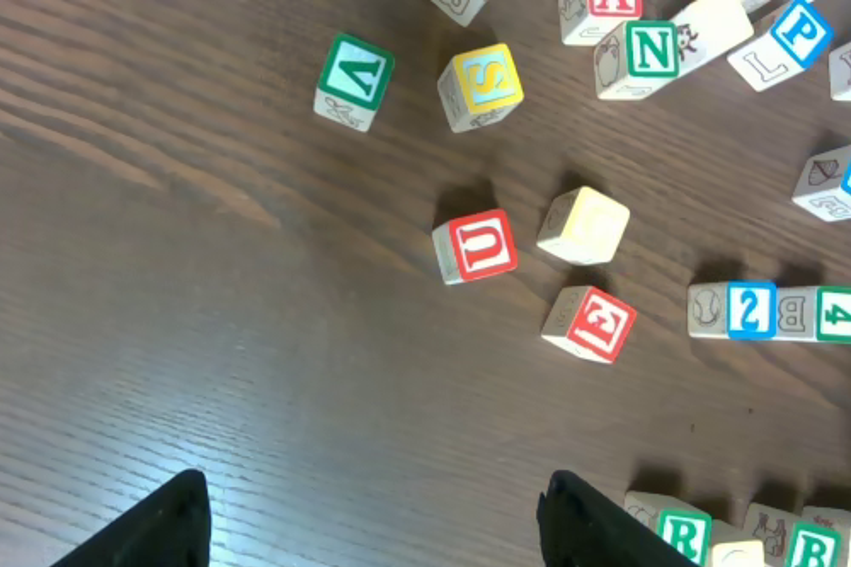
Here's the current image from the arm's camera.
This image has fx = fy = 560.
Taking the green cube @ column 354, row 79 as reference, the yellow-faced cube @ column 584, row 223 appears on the right side in the photo.
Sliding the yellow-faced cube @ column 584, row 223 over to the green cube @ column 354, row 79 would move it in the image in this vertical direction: up.
